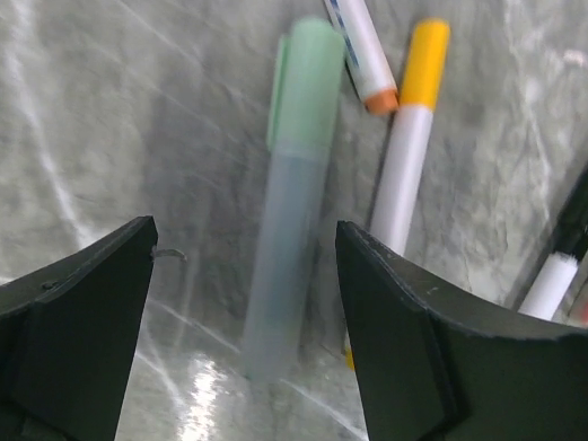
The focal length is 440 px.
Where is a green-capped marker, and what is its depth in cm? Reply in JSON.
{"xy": [310, 61], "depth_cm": 14.8}
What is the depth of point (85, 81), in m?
0.165
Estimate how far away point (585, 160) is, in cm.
15.7
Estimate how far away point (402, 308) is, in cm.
7.9
